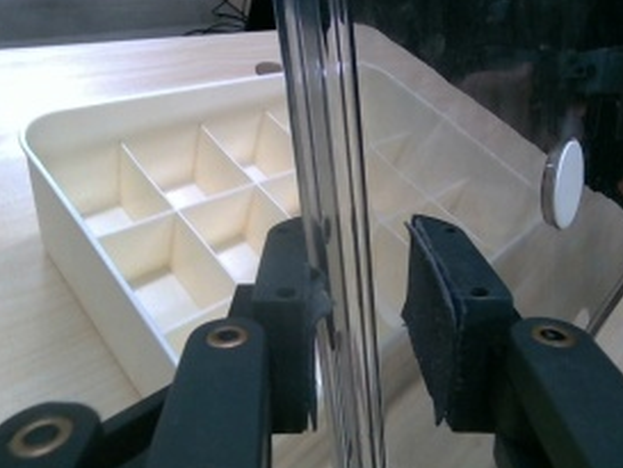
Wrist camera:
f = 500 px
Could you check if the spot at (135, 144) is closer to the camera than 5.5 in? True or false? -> false
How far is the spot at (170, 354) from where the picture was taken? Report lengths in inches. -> Depth: 7.4 in.
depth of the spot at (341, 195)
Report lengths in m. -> Estimated at 0.082 m.
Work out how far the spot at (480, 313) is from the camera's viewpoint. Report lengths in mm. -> Approximately 73 mm.
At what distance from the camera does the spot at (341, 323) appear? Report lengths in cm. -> 9.1 cm, roughly.
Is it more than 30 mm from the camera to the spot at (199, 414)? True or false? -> true
